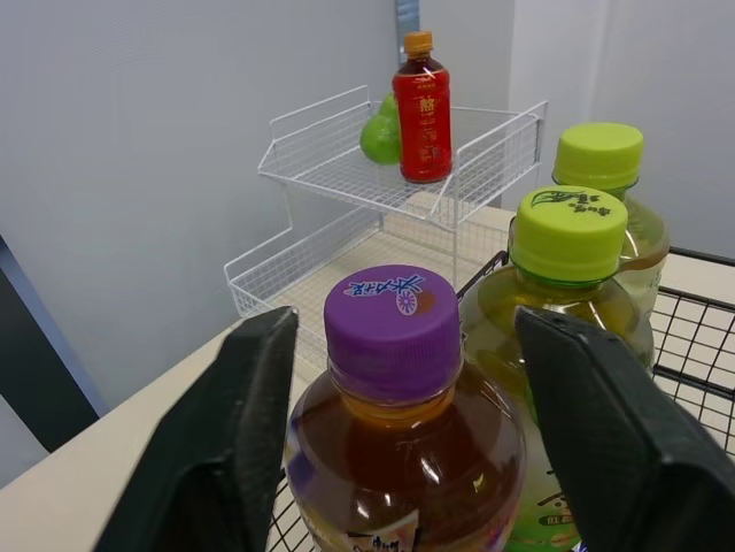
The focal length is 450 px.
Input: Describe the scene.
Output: Two dark gripper fingers reach toward a group of drink bottles on a pale surface, with a purple-capped bottle of dark liquid closest. Two bottles with lime-green caps stand behind it on the right. Further back, a white wire rack holds a red-labelled bottle and a green rounded object.
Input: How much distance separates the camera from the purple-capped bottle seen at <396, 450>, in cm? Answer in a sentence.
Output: The estimated depth of the purple-capped bottle seen at <396, 450> from the camera is 9.8 centimetres.
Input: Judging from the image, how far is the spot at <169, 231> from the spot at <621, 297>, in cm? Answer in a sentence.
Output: The straight-line distance between the spot at <169, 231> and the spot at <621, 297> is 63.3 centimetres.
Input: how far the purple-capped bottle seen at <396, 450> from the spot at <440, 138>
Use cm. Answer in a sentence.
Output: The estimated distance from the spot at <440, 138> to the purple-capped bottle seen at <396, 450> is 44.6 centimetres.
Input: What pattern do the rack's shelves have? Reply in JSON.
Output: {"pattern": "wire grid"}
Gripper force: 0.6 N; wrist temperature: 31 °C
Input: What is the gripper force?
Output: The gripper force is 0.6 N.
